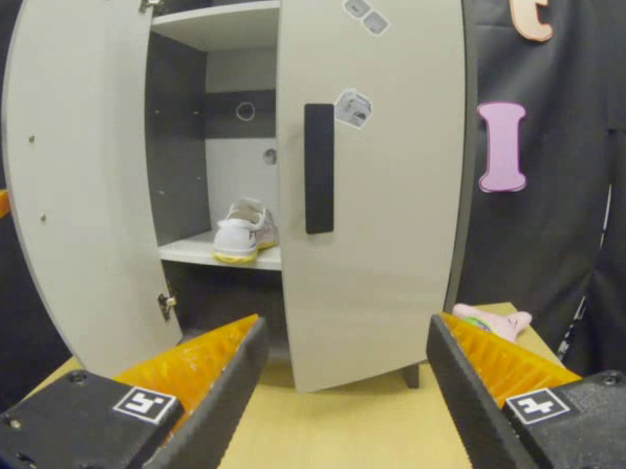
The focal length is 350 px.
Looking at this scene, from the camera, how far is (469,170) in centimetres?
43.9

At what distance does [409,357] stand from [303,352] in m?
0.200

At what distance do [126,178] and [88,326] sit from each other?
251mm

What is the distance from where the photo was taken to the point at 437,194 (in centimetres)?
44.0

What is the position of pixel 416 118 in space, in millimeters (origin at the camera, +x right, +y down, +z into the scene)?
(132, -166, 389)

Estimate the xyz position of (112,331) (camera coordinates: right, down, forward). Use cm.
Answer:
(-28.9, 16.7, 40.3)

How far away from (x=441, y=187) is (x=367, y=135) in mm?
142

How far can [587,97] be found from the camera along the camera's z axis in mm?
737

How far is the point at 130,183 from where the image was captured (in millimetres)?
456

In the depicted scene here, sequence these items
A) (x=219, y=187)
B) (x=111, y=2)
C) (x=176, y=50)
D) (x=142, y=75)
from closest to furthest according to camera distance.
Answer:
1. (x=111, y=2)
2. (x=142, y=75)
3. (x=176, y=50)
4. (x=219, y=187)

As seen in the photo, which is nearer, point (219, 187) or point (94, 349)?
point (94, 349)

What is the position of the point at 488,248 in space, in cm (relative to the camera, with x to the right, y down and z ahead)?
(57.5, 6.8, 100.6)

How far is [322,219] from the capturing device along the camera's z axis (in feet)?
1.272

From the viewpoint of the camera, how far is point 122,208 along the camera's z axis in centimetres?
44.0

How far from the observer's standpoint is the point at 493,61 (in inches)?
31.40

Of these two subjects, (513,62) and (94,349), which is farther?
(513,62)

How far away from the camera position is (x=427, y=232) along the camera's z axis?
18.08 inches

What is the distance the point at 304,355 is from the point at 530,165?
0.925 m

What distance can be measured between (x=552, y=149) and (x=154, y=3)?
3.797 feet

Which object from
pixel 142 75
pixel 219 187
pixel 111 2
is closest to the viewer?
pixel 111 2

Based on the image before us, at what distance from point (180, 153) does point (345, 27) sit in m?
0.434

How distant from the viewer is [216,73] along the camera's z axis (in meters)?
0.673
